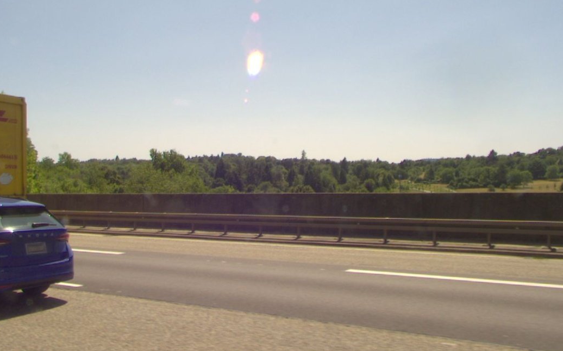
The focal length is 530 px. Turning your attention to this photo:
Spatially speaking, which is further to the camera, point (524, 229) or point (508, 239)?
point (508, 239)

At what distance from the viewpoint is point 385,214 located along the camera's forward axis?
639 inches

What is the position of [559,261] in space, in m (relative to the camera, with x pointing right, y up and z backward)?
(6.20, -1.86, -12.63)

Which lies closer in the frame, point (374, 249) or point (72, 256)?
point (72, 256)

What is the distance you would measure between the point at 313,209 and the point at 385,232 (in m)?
2.49

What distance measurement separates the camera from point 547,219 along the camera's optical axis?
1441 cm

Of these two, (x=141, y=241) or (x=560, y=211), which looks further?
(x=141, y=241)

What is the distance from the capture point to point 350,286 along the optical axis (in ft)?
29.0

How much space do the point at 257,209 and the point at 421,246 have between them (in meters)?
5.89

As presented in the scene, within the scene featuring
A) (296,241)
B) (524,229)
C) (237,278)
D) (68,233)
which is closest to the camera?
(68,233)

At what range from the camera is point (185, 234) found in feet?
58.0

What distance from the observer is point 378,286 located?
29.1 feet

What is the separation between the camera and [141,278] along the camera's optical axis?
942 cm

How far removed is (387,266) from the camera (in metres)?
11.4

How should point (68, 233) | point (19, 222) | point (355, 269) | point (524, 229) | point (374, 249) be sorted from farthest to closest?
point (374, 249), point (524, 229), point (355, 269), point (68, 233), point (19, 222)

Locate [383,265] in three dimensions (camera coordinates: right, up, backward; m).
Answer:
(2.15, -1.84, -11.62)

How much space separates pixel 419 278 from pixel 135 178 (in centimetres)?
5622

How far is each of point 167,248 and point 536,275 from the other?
880 centimetres

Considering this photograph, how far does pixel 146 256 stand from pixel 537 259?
9114 millimetres

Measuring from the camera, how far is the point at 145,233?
59.5 ft

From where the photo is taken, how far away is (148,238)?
1742cm

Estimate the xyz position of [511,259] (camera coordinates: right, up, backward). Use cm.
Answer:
(520, -186, -1270)

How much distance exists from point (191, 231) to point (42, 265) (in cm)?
1207
